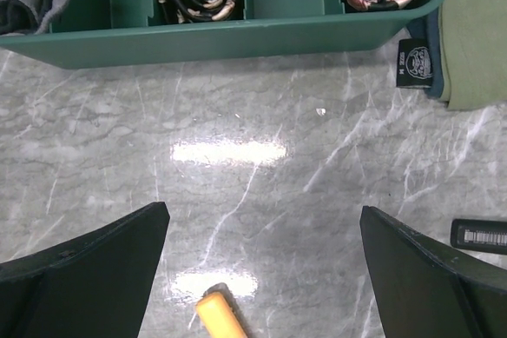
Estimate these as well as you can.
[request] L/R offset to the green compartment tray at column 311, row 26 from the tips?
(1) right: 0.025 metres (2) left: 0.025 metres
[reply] (1) right: 0.025 metres
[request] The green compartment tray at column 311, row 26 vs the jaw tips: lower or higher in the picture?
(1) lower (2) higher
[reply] (2) higher
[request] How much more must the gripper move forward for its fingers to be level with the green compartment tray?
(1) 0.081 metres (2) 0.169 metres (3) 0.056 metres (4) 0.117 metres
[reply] (4) 0.117 metres
